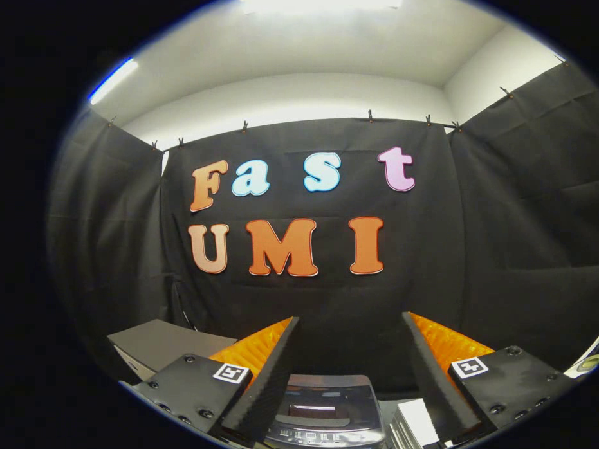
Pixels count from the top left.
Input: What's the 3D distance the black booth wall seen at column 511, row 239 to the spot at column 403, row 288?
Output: In the real scene, the black booth wall seen at column 511, row 239 and the spot at column 403, row 288 are separated by 64.4 centimetres, point to point.
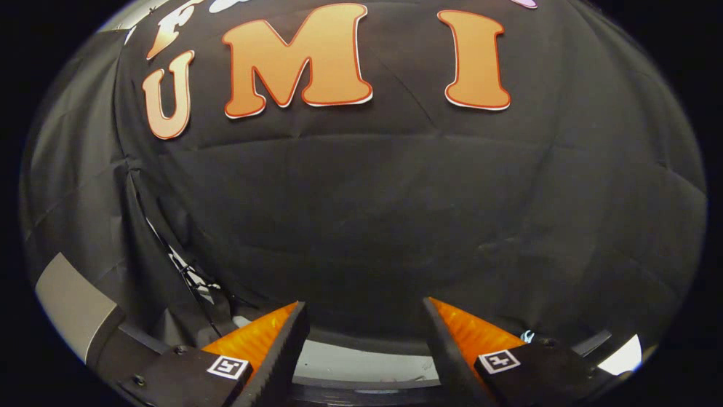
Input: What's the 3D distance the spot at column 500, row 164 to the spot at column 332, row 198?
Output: In the real scene, the spot at column 500, row 164 and the spot at column 332, row 198 are separated by 44.3 centimetres, point to point.
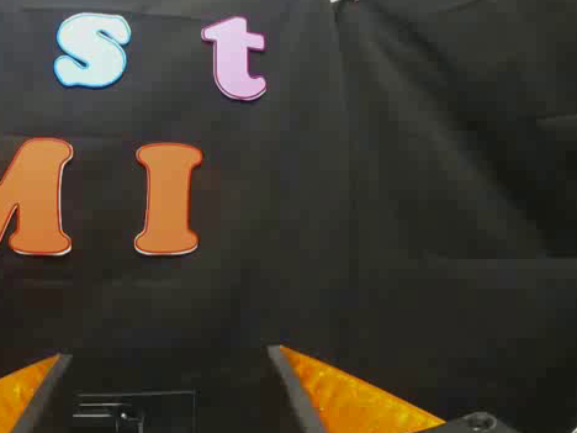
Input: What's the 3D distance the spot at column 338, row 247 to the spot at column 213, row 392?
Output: In the real scene, the spot at column 338, row 247 and the spot at column 213, row 392 are separated by 63.7 centimetres, point to point.
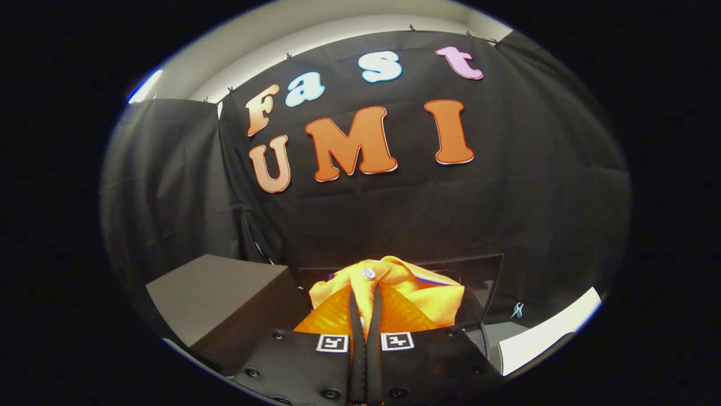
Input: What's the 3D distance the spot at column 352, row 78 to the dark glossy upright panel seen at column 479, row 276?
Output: In the real scene, the spot at column 352, row 78 and the dark glossy upright panel seen at column 479, row 276 are separated by 136.1 centimetres, point to point.
